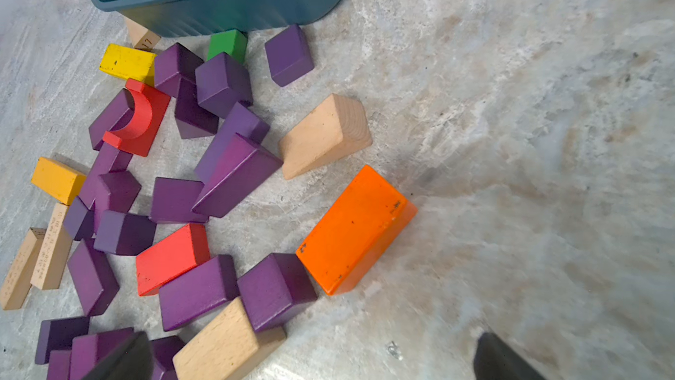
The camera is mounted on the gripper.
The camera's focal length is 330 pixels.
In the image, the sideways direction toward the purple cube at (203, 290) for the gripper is left.
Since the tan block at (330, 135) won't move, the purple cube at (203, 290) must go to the right in the image to meet it.
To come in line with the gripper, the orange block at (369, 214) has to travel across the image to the left.
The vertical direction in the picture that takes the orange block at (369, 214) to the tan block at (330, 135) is up.
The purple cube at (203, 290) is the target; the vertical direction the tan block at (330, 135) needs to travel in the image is down.
